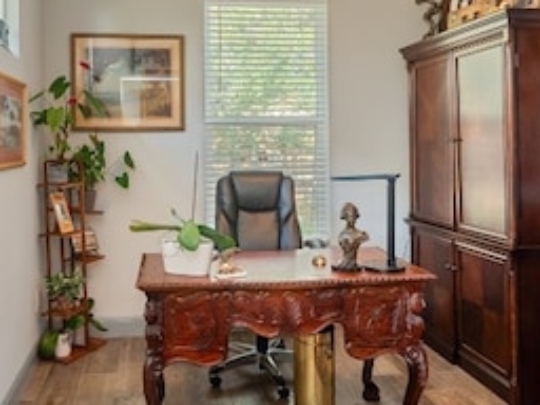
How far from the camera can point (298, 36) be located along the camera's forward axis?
13.7 ft

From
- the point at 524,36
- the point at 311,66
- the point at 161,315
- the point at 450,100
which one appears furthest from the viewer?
the point at 311,66

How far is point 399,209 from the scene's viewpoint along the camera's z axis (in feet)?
14.5

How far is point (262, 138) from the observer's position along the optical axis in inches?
166

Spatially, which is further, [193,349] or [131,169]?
[131,169]

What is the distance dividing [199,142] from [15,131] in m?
1.41

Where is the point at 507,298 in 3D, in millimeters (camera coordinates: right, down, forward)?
(1242, 491, 3098)

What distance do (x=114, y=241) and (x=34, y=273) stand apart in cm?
64

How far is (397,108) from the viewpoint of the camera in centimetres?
439

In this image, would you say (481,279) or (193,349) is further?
(481,279)

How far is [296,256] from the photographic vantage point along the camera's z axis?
2920 mm

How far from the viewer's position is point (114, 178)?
4.00 m

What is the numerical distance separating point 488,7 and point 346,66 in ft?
3.57

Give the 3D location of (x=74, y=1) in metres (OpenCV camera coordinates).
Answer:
(-1.44, -1.48, 3.84)

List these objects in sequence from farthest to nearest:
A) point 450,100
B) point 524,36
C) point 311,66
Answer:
point 311,66
point 450,100
point 524,36

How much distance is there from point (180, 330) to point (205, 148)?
6.65 feet

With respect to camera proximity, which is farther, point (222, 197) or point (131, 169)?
point (131, 169)

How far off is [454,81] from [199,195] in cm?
194

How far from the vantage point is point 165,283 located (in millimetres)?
2291

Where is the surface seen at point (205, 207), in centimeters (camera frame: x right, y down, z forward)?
(-51, 2, 417)

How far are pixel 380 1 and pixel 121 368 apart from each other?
129 inches

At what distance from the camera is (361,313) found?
2447mm

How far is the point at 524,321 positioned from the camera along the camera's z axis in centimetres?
307
